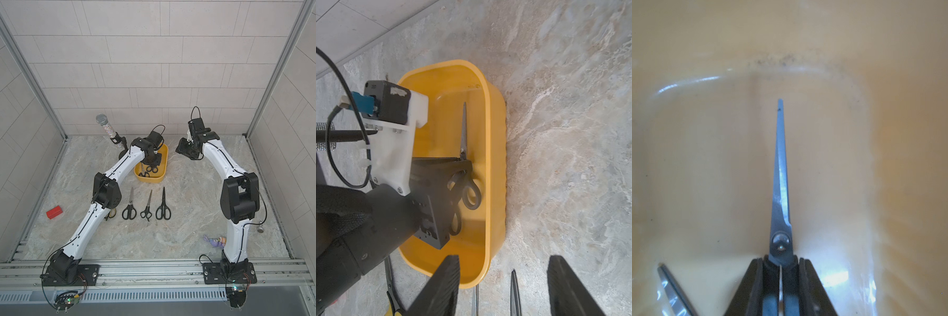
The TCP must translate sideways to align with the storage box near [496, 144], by 0.9 cm left.
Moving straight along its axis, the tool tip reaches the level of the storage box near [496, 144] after 15.0 cm.
